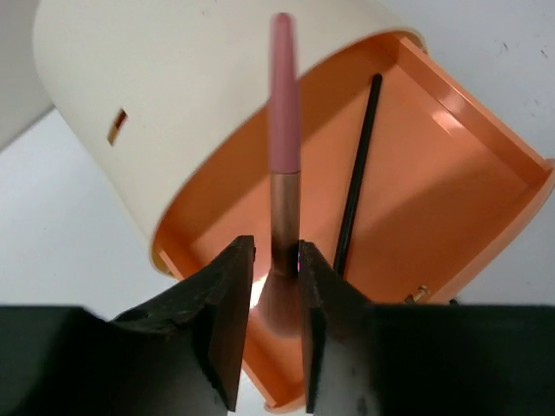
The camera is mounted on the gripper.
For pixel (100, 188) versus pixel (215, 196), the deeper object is pixel (100, 188).
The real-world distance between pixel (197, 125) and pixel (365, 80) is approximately 11.3 cm.
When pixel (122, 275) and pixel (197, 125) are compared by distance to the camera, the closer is pixel (197, 125).
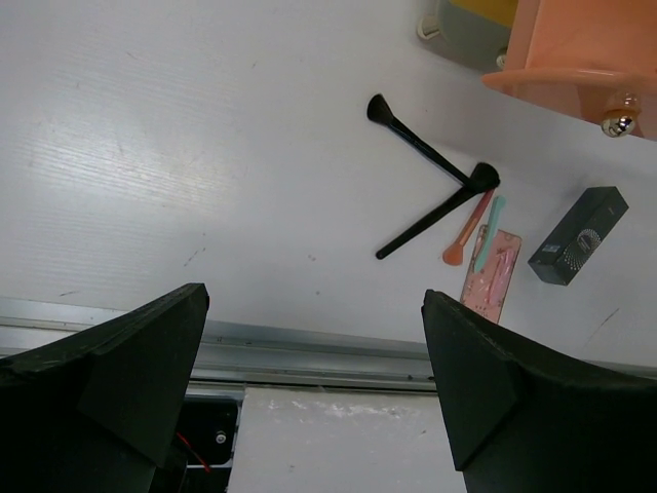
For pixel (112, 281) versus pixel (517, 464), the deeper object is pixel (112, 281).
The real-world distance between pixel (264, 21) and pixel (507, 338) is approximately 42.7 cm.
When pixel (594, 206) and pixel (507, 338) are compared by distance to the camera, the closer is pixel (507, 338).
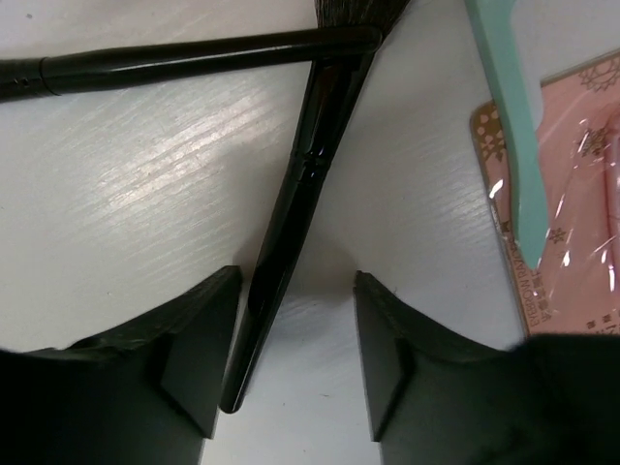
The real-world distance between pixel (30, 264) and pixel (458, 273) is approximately 17.3 cm.
